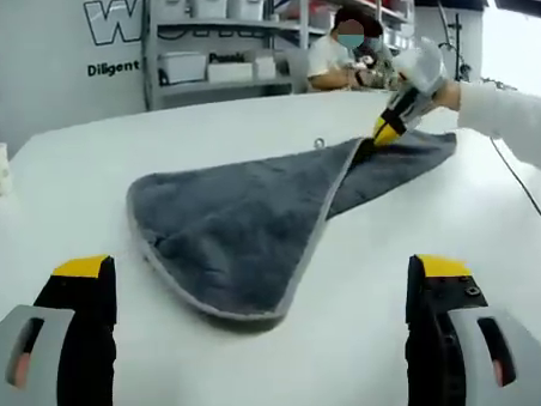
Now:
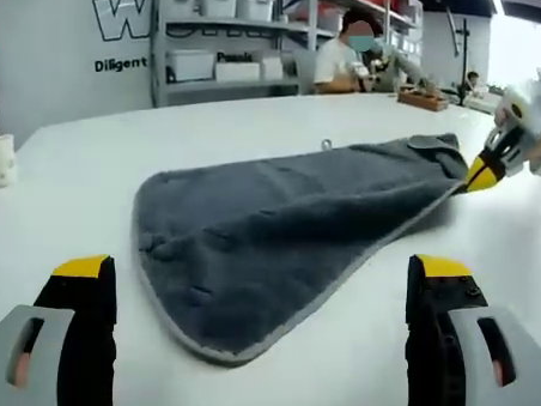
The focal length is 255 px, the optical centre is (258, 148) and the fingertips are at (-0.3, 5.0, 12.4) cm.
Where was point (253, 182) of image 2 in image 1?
[246, 183]
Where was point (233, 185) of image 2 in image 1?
[227, 186]
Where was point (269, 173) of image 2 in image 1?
[262, 173]
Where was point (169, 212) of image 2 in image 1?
[162, 214]
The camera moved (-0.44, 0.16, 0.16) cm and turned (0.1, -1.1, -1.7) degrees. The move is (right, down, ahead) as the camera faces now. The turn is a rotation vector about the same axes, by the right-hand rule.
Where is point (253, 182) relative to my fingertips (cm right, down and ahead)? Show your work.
Match in image 1: (246, 183)
Lens distortion: small
Without the rotation = (246, 183) rotated by (-0.1, 1.1, 1.7) degrees = (250, 183)
Parallax in x = 250 − 253 = -3 px, too small to triangulate
Depth by eye ≈ 35.6 cm
Right of the camera = (x − centre x) × depth / focal length = (253 − 258) × 35.6 / 255 = -0.7 cm
Down from the camera = (y − centre y) × depth / focal length = (182 − 148) × 35.6 / 255 = 4.7 cm
Offset = (right, down, depth) − fingertips = (-0.7, 4.7, 35.6) − (-0.3, 5.0, 12.4) = (-0.4, -0.3, 23.2) cm
Would the fingertips close on that exact spot? no
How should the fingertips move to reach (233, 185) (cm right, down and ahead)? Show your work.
Match in image 1: (227, 186)
Lens distortion: small
Without the rotation = (227, 186) rotated by (-0.1, 1.1, 1.7) degrees = (231, 186)
Parallax in x = 231 − 233 = -2 px, too small to triangulate
Depth by eye ≈ 34.9 cm
Right of the camera = (x − centre x) × depth / focal length = (233 − 258) × 34.9 / 255 = -3.4 cm
Down from the camera = (y − centre y) × depth / focal length = (185 − 148) × 34.9 / 255 = 5.1 cm
Offset = (right, down, depth) − fingertips = (-3.4, 5.1, 34.9) − (-0.3, 5.0, 12.4) = (-3.1, 0.1, 22.5) cm
Would the fingertips close on that exact spot? no
